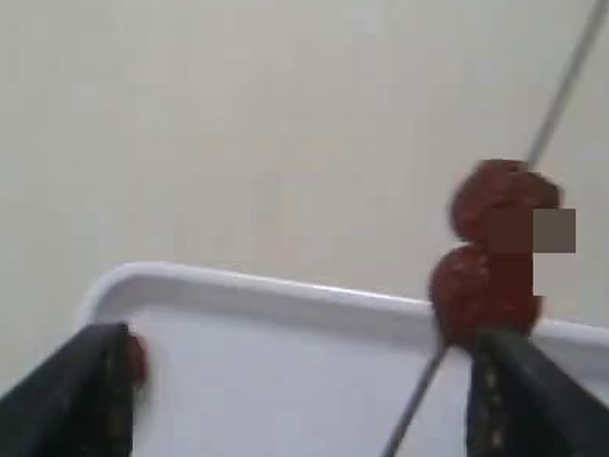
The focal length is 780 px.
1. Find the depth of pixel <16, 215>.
Somewhere near 36.7cm.
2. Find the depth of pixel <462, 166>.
Somewhere near 32.7cm.
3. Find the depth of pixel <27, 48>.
Somewhere near 38.1cm.
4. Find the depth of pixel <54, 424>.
Somewhere near 8.8cm.
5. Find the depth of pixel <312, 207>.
Somewhere near 33.7cm.
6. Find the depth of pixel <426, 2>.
Somewhere near 34.2cm.
